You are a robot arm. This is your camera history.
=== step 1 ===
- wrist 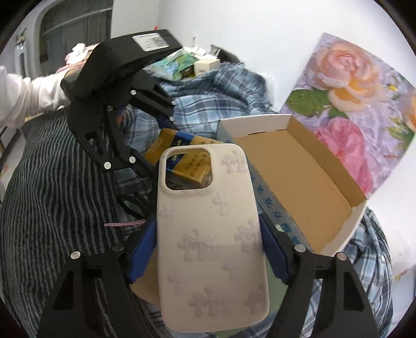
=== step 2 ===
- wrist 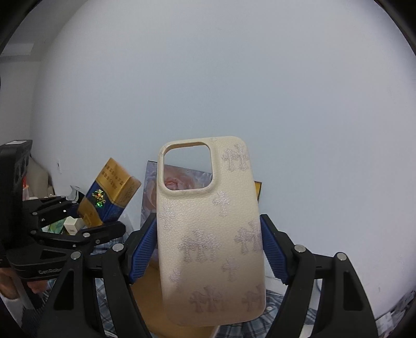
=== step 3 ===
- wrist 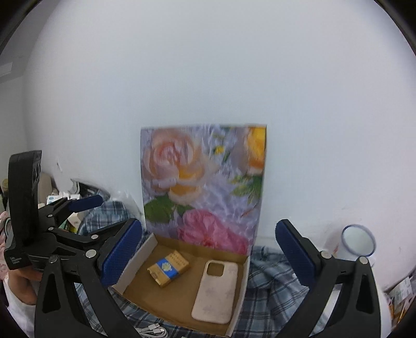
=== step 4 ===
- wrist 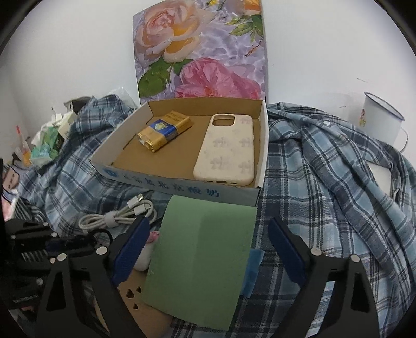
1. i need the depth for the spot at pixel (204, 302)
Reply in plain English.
The distance between the lens and the spot at pixel (204, 302) is 7.8 centimeters.
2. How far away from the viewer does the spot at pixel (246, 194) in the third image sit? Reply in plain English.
The z-distance from the camera to the spot at pixel (246, 194) in the third image is 29.8 centimeters.
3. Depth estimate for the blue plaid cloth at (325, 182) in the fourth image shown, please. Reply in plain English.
The distance between the lens and the blue plaid cloth at (325, 182) in the fourth image shown is 14.8 centimeters.
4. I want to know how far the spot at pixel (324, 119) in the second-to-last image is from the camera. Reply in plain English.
Seen from the camera, the spot at pixel (324, 119) in the second-to-last image lies at a depth of 24.2 centimeters.
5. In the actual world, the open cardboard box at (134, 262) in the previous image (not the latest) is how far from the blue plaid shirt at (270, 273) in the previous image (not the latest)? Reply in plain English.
The open cardboard box at (134, 262) in the previous image (not the latest) and the blue plaid shirt at (270, 273) in the previous image (not the latest) are 28.8 centimeters apart.
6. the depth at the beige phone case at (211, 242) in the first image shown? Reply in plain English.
The depth of the beige phone case at (211, 242) in the first image shown is 9.5 centimeters.
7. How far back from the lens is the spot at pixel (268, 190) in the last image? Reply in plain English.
From the lens, the spot at pixel (268, 190) in the last image is about 16.9 centimeters away.
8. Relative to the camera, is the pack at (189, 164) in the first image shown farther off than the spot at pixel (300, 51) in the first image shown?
no
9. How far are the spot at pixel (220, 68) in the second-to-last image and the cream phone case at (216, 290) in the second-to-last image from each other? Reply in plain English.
The Euclidean distance from the spot at pixel (220, 68) in the second-to-last image to the cream phone case at (216, 290) in the second-to-last image measures 43.8 centimeters.
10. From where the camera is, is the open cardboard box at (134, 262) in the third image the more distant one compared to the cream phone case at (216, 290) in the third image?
yes
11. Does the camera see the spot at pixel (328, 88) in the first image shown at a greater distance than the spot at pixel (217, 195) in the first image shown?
yes
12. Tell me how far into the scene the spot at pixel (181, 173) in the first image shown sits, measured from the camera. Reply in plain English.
The camera is separated from the spot at pixel (181, 173) in the first image shown by 13.0 centimeters.
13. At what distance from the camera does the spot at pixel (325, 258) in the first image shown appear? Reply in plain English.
The depth of the spot at pixel (325, 258) in the first image shown is 6.1 centimeters.
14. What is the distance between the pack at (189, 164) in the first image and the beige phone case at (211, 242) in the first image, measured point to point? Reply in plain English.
Straight-line distance, the pack at (189, 164) in the first image to the beige phone case at (211, 242) in the first image: 7.0 centimeters.
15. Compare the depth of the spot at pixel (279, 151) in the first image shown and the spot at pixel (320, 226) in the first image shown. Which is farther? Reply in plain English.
Of the spot at pixel (279, 151) in the first image shown and the spot at pixel (320, 226) in the first image shown, the one farther from the camera is the spot at pixel (279, 151) in the first image shown.
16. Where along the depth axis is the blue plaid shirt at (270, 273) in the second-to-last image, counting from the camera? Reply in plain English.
The camera sees the blue plaid shirt at (270, 273) in the second-to-last image at a depth of 25.6 centimeters.
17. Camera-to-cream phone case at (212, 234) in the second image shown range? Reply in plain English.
The z-distance from the camera to the cream phone case at (212, 234) in the second image shown is 9.6 centimeters.
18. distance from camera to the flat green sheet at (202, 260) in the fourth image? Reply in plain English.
The distance between the camera and the flat green sheet at (202, 260) in the fourth image comes out to 9.4 centimeters.
